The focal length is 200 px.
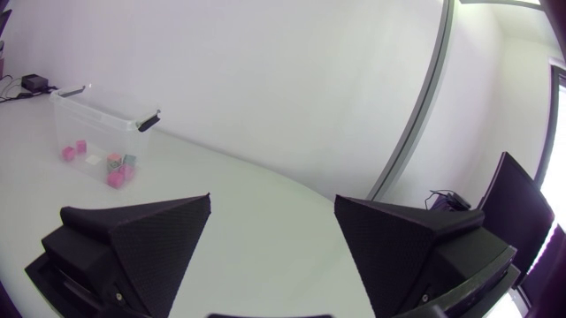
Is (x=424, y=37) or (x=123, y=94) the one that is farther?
(x=424, y=37)

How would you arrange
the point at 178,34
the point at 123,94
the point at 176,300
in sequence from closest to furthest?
1. the point at 176,300
2. the point at 123,94
3. the point at 178,34

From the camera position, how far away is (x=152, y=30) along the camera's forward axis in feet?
1.866

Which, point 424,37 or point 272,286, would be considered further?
point 424,37

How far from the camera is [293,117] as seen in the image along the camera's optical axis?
0.761m

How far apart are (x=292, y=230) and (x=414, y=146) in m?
0.487

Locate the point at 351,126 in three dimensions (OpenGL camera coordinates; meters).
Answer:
(0.321, 0.093, -0.800)

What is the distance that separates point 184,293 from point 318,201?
0.566m

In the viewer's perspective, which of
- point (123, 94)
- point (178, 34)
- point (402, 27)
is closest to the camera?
point (123, 94)

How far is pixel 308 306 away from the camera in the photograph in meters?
0.290

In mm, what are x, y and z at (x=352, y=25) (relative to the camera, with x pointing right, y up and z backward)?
(307, 491, -646)

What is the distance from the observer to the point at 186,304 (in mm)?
216

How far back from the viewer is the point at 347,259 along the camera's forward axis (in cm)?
45.6

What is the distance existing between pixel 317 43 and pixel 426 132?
751 mm

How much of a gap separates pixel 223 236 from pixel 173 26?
721 millimetres

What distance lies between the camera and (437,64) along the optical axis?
0.485 metres

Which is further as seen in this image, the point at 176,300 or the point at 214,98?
the point at 214,98

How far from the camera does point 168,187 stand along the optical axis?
0.450m

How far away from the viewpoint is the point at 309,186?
88.2 cm

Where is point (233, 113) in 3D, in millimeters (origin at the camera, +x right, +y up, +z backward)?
(-153, 132, -730)

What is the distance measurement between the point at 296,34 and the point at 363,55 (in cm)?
28.7

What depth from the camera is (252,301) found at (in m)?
0.269

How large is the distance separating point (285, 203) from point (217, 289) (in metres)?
0.376
